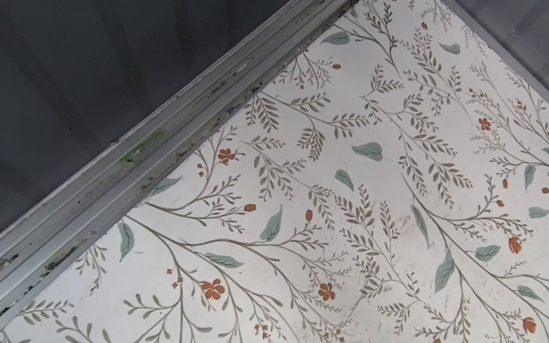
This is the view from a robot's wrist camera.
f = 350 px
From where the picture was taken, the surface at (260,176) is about 319 mm away.
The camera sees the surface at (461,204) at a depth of 327 mm.
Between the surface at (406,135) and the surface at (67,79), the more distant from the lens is the surface at (406,135).
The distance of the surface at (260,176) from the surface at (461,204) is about 198 mm.
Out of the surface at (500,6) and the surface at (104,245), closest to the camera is the surface at (104,245).
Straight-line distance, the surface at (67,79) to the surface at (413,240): 291 mm.
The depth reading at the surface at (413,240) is 309 mm.
